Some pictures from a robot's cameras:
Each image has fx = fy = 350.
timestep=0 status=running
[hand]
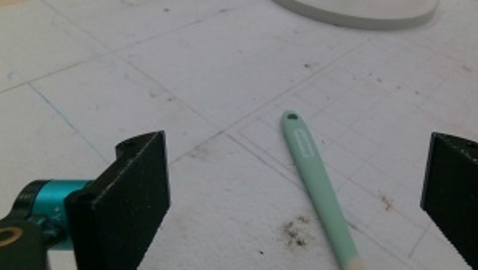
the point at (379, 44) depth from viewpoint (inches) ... 13
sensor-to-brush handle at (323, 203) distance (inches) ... 7
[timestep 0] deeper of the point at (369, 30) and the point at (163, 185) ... point at (369, 30)
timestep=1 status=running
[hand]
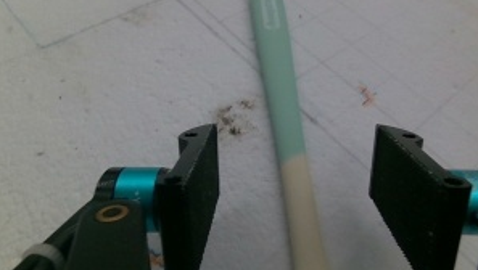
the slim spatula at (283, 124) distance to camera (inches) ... 5
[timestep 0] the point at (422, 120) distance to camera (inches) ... 10
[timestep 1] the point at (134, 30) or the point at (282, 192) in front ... point at (282, 192)
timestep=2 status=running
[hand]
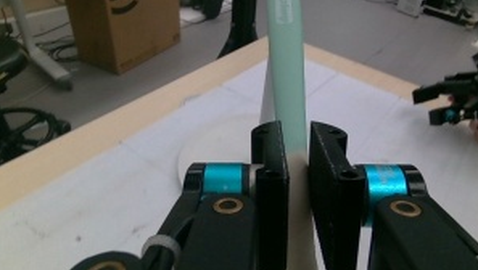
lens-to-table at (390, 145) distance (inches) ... 20
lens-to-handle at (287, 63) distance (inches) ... 5
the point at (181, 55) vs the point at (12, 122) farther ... point at (181, 55)
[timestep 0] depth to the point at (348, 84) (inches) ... 11
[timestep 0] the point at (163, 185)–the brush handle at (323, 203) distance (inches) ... 4
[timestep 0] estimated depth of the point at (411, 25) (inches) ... 14
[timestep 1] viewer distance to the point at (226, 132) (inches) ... 5
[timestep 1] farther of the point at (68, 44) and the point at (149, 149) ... point at (68, 44)
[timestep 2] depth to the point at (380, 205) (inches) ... 3
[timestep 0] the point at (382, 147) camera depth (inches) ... 9
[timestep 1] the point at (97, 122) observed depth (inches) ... 5
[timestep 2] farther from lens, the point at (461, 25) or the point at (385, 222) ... point at (461, 25)
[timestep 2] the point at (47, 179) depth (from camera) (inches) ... 17
